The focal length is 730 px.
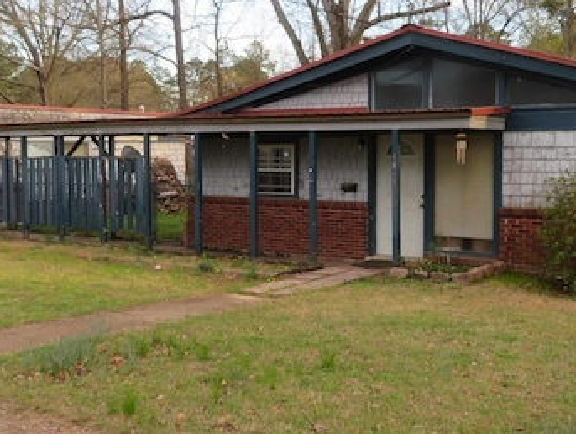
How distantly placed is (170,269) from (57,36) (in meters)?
24.8

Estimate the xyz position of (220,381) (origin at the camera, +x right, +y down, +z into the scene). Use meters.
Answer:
(-0.50, 1.21, 5.42)

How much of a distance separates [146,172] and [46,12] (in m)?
21.7

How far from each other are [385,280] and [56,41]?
27.2 meters

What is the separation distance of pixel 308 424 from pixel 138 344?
2.41m

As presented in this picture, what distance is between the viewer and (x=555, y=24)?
107 ft

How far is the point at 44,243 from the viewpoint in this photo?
15761 millimetres

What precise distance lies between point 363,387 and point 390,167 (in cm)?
770

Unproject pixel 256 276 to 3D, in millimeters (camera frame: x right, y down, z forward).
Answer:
(-491, 920, 11293)

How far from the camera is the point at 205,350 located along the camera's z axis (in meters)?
6.21

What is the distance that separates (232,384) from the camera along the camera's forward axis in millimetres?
5399

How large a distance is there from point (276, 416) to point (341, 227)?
8.44 meters

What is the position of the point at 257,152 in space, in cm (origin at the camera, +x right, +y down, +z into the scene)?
(-58, -124, 1395)

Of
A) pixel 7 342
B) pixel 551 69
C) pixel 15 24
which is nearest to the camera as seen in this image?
pixel 7 342

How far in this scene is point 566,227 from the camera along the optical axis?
10.2 metres

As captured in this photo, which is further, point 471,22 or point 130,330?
point 471,22

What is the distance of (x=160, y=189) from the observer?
80.4ft

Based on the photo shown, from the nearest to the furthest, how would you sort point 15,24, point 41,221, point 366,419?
point 366,419
point 41,221
point 15,24

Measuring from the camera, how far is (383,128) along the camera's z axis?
449 inches

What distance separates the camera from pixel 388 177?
12597 mm

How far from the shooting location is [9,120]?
1997 centimetres

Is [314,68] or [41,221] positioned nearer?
[314,68]

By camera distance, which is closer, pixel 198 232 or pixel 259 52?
pixel 198 232
